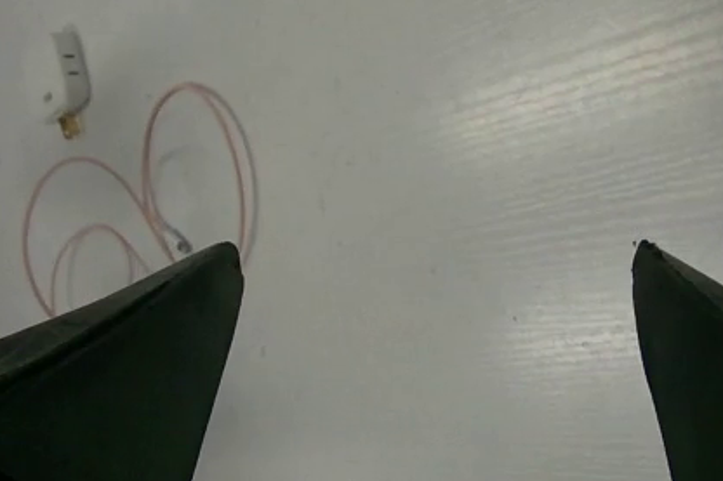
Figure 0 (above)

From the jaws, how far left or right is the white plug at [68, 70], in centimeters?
27 centimeters left
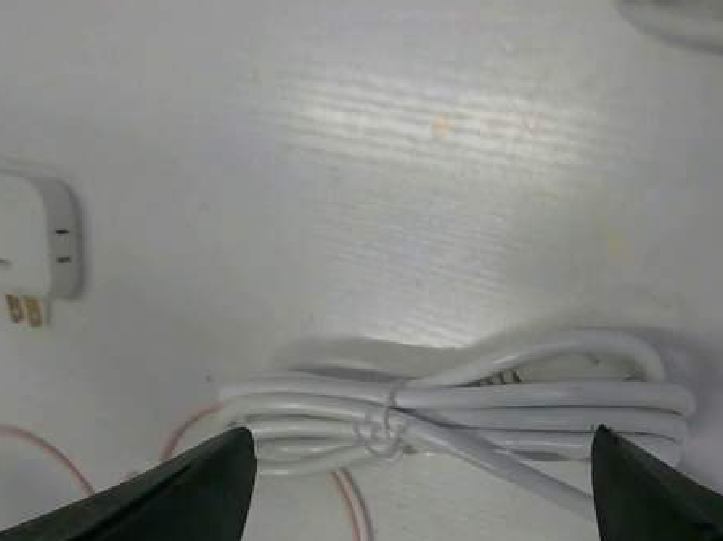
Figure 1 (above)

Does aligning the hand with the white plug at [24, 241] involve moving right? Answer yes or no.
No
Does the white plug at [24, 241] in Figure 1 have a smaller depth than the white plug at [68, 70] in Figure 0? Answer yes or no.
Yes
